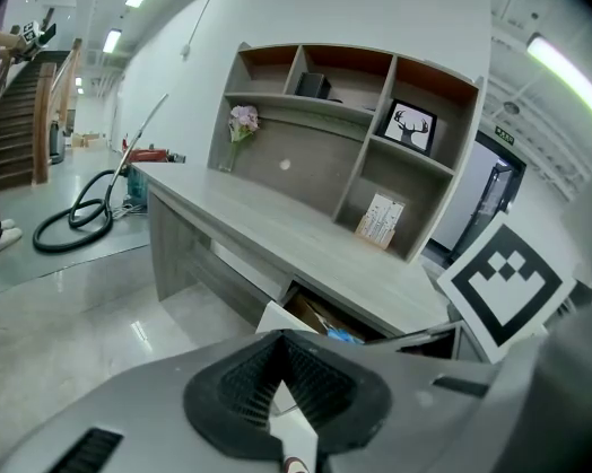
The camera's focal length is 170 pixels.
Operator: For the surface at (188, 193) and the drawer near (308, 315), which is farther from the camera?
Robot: The surface at (188, 193)
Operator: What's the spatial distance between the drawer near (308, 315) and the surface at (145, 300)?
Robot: About 977 mm
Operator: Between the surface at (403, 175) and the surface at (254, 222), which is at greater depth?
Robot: The surface at (403, 175)
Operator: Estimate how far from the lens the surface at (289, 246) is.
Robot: About 281 mm
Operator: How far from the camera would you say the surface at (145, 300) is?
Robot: About 689 mm
